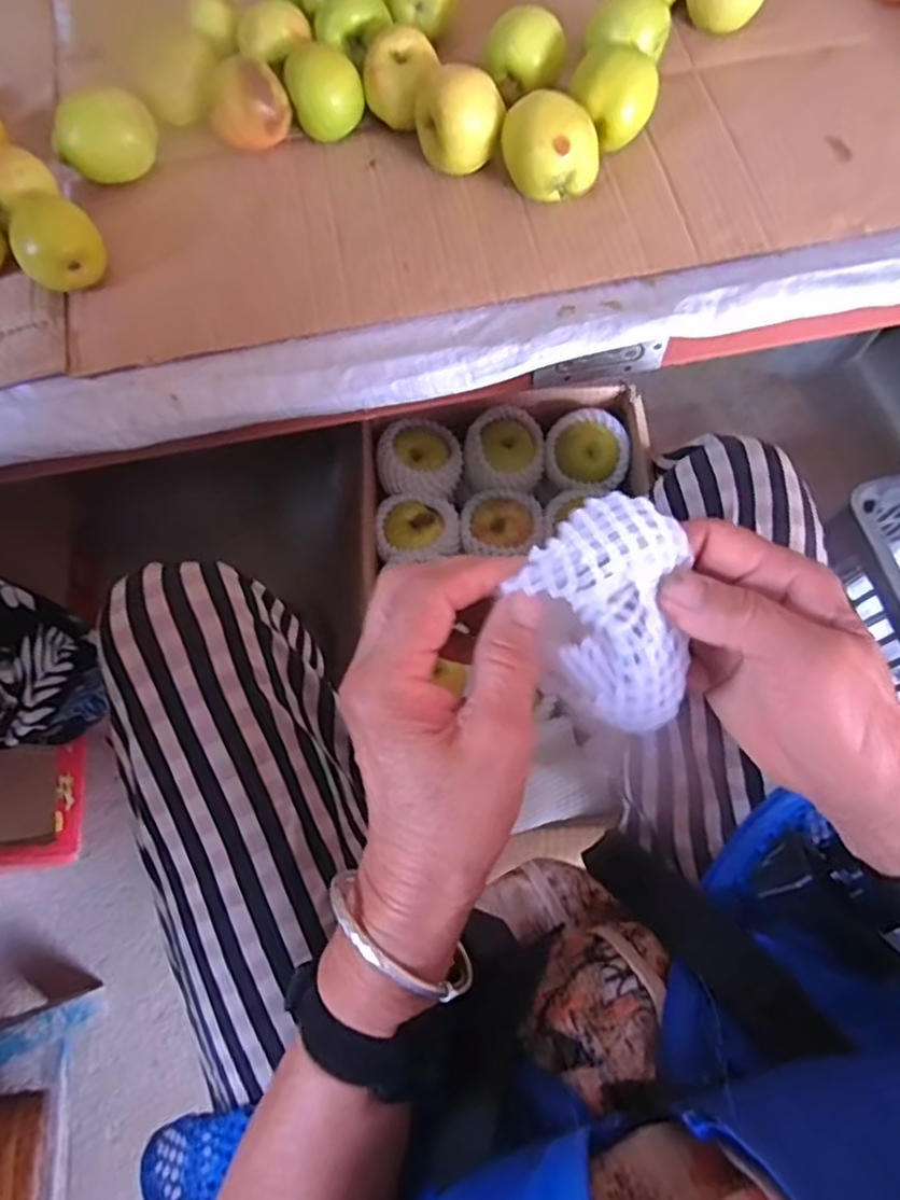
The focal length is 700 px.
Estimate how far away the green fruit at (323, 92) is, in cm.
55.3
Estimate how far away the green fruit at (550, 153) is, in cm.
51.3
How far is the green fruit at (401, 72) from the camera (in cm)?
54.7
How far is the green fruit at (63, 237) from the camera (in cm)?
50.2
